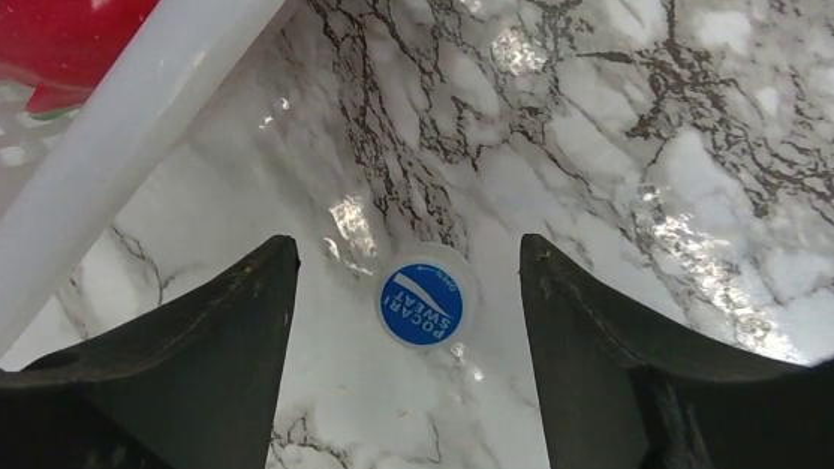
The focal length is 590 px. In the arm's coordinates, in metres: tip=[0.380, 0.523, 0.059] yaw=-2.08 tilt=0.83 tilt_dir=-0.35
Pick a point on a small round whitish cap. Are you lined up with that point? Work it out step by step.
Small round whitish cap: at (428, 288)
Spot straight below the gripper: (430, 227)
Offset right in the picture ≈ 0.002 m
Offset up in the picture ≈ -0.015 m
Picture right, in the arm's axes = (cos(yaw), sin(yaw)) = (cos(-2.08), sin(-2.08)) = (-0.487, -0.873)
Picture up, in the arm's axes = (-sin(yaw), cos(yaw)) = (0.873, -0.487)
Move = offset right * picture right + offset up * picture up = 0.002 * (-0.487, -0.873) + (-0.015) * (0.873, -0.487) = (-0.014, 0.006) m
Goal = tip + move = (0.380, 0.523) + (-0.014, 0.006) = (0.366, 0.529) m
Distance to move = sqrt((-0.014)^2 + 0.006^2) = 0.015 m
Lined up (within 0.02 m)? 0.015 < 0.02, so yes
